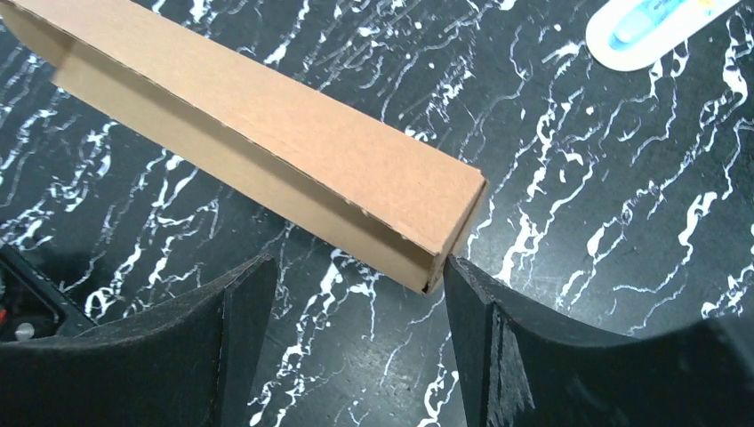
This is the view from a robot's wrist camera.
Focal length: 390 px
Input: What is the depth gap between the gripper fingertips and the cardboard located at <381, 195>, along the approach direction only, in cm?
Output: 2.2 cm
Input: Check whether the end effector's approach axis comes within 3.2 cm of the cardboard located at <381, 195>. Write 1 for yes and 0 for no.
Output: 1
